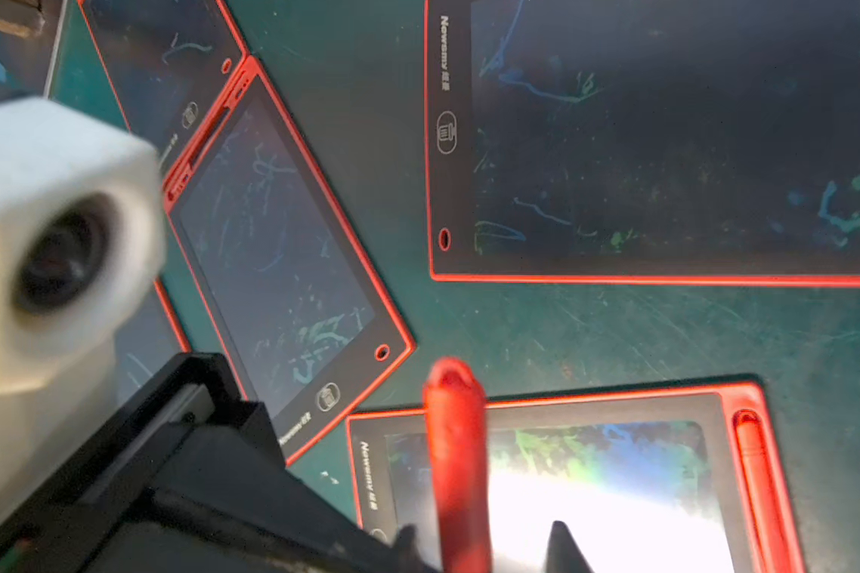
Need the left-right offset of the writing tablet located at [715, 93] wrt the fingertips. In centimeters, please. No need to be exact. right by 9 centimetres
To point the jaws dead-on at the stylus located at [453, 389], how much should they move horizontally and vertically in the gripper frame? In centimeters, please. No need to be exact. left by 1 centimetre; up by 3 centimetres
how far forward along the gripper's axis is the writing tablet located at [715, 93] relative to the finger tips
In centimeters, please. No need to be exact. 15 centimetres
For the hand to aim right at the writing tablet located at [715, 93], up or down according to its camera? up
